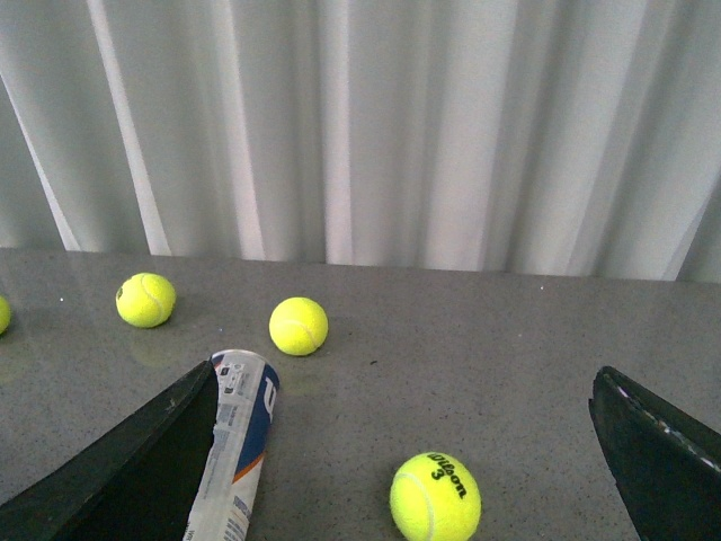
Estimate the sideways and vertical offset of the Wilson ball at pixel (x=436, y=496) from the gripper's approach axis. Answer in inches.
Right by 1.7in, down by 8.5in
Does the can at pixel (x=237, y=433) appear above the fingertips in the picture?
Nope
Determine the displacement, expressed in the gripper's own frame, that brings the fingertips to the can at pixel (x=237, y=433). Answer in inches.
Left by 4.2in, down by 8.4in, forward by 6.5in
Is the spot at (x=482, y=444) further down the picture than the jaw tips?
Yep
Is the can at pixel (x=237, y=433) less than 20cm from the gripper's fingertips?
Nope
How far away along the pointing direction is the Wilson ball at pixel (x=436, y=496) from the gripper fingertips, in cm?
Approx. 11.4cm
